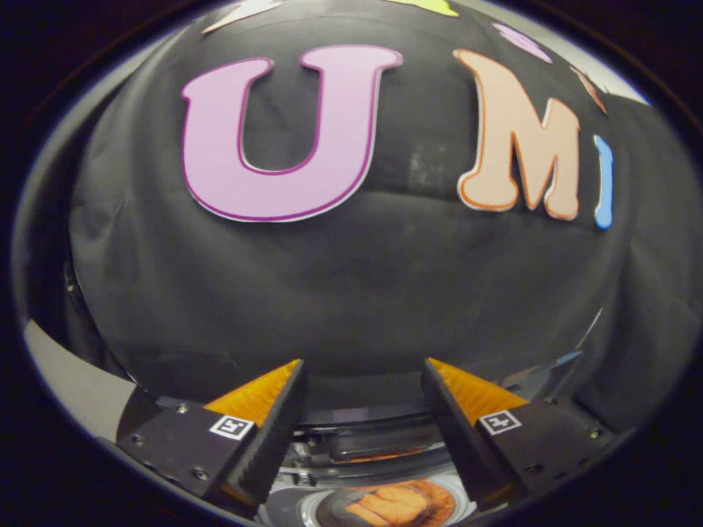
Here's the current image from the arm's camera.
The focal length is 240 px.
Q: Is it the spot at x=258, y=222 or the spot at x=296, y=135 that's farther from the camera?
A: spot at x=258, y=222
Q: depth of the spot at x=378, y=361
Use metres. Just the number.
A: 0.393
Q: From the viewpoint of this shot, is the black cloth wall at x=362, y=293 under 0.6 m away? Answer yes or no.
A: Yes
